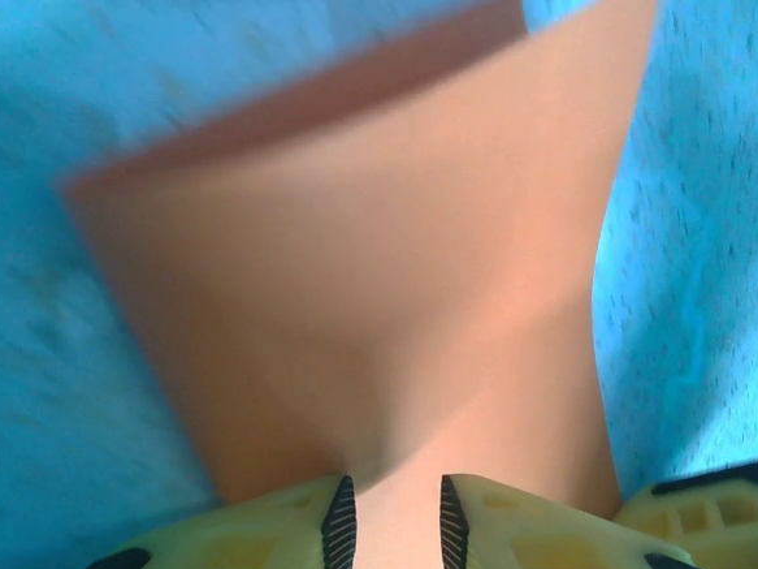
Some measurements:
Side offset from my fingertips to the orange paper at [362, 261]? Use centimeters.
Left by 0.6 centimetres
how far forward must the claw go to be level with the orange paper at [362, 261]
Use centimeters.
1.4 centimetres
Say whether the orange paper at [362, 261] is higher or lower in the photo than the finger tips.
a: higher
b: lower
a
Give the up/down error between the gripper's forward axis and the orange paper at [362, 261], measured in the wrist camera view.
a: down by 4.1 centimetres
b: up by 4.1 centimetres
b
